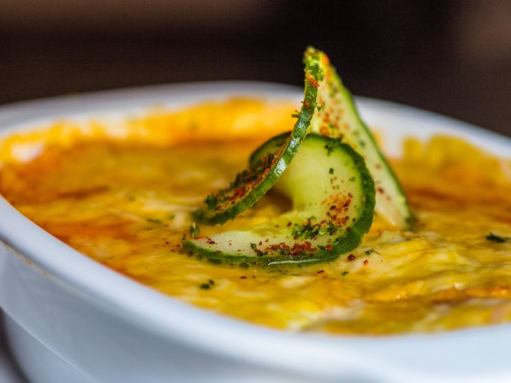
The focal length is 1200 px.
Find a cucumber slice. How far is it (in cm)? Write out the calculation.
Position in the image: (311, 215)
Opposite edges: (213, 262), (366, 169)
Apparent size = √((366 - 213)² + (262 - 169)²) = 179 px
Real size ≈ 3.9 cm
Depth = focal length × real size / apparent size = 1200 × 3.9 / 179 = 26.1 cm
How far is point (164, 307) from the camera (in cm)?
20.5
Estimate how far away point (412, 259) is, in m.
0.251
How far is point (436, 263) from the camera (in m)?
0.248
